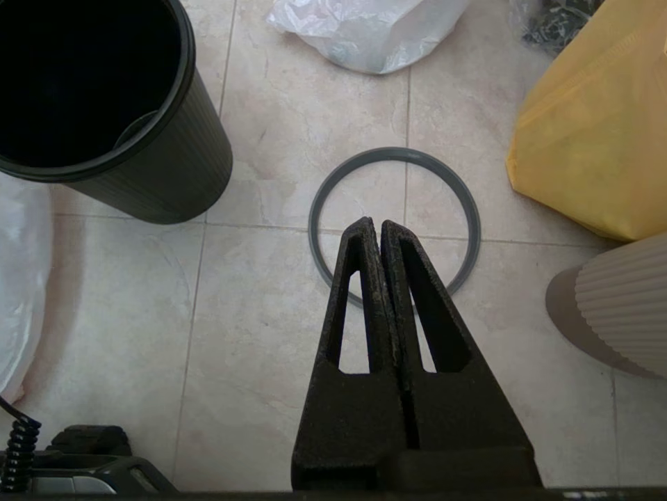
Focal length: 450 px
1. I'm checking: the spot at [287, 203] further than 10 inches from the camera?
Yes
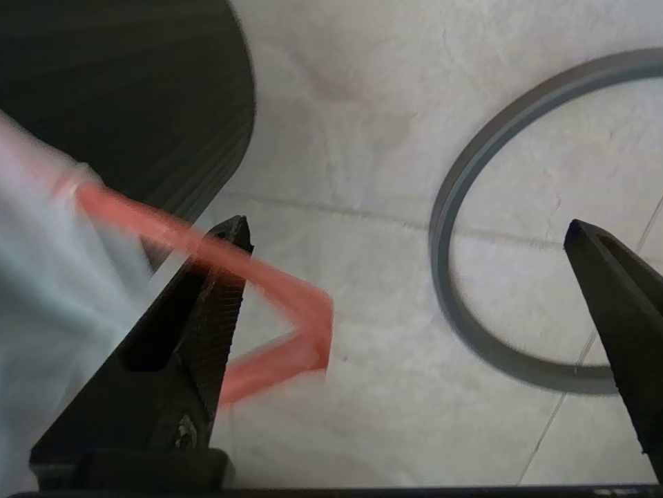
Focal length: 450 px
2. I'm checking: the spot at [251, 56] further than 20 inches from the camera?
No
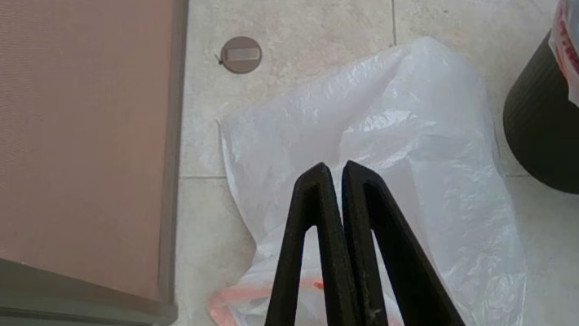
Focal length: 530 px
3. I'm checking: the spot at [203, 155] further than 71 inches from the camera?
No
